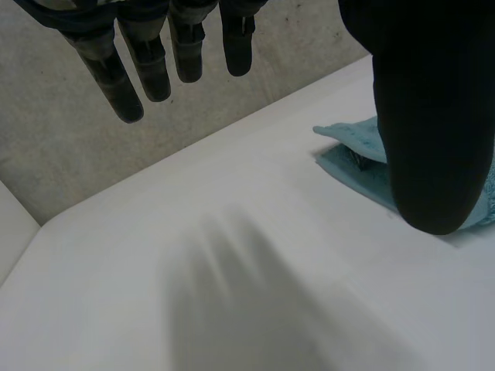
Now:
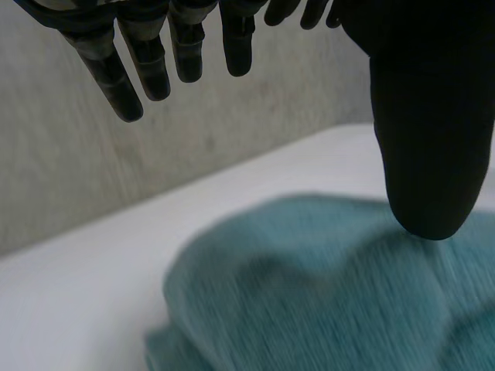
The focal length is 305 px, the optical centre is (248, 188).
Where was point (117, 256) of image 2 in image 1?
[283, 127]
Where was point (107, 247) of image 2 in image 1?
[271, 125]
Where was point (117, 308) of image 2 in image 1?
[304, 149]
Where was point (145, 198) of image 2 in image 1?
[284, 94]
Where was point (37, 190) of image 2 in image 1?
[206, 90]
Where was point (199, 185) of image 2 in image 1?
[331, 78]
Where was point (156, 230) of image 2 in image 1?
[307, 109]
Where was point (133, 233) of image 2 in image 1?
[287, 114]
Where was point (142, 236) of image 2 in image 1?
[297, 114]
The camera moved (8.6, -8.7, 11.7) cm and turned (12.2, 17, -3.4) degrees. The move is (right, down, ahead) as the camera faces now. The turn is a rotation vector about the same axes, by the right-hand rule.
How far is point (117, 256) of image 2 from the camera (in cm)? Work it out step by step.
Match in image 1: (283, 127)
Lens distortion: small
With the camera's turn undone = (283, 127) rotated by (-12.2, -17, 3.4) degrees = (193, 192)
Disparity in x = 193 - 117 = 76 px
Pixels from centre = 193 - 248 = -55 px
Depth = (focal length × move right - pixels from centre × move ahead) / disparity = (305 × 8.6 - (-55) × 11.7) / 76 = (2623 - (-643.5)) / 76 = 3266.5 / 76 = 43.0 cm
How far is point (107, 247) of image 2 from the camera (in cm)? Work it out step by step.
Match in image 1: (271, 125)
Lens distortion: small
With the camera's turn undone = (271, 125) rotated by (-12.2, -17, 3.4) degrees = (181, 189)
Disparity in x = 181 - 107 = 74 px
Pixels from centre = 181 - 248 = -67 px
Depth = (focal length × move right - pixels from centre × move ahead) / disparity = (305 × 8.6 - (-67) × 11.7) / 74 = (2623 - (-783.9)) / 74 = 3406.9 / 74 = 46.0 cm
